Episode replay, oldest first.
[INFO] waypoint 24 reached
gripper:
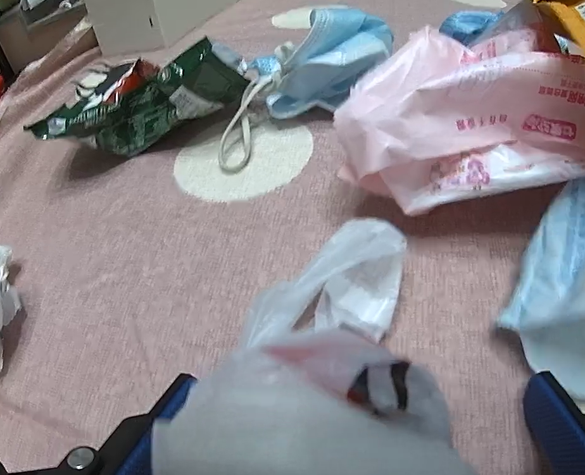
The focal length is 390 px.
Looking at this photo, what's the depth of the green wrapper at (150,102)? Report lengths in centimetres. 19.7 centimeters
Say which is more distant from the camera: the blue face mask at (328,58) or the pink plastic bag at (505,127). The blue face mask
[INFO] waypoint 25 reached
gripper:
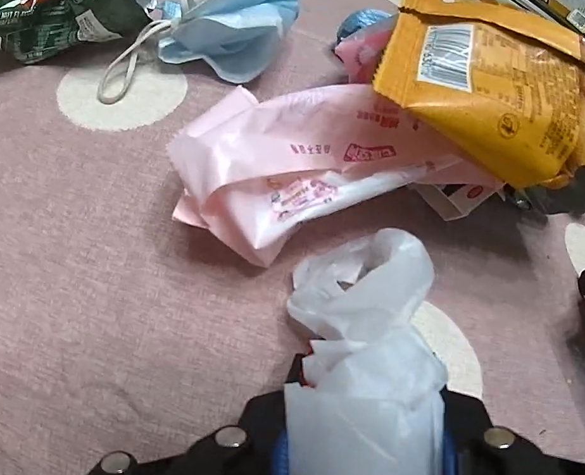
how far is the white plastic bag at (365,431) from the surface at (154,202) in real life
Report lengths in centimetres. 11.5 centimeters
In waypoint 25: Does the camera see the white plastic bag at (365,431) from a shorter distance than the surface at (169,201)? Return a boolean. True
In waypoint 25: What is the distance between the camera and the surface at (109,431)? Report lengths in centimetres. 10.1 centimeters
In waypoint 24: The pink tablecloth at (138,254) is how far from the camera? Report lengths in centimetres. 16.0 centimeters
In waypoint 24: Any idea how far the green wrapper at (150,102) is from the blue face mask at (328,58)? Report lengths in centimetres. 9.7 centimeters
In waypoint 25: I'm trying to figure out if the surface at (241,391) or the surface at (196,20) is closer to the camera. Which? The surface at (241,391)
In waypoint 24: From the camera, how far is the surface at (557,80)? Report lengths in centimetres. 9.6 centimeters
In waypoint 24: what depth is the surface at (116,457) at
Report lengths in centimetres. 7.0 centimeters
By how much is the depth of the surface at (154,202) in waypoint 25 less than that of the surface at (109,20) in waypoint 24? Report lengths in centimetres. 16.3 centimeters
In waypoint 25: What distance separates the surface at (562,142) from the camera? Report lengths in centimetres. 11.1 centimeters
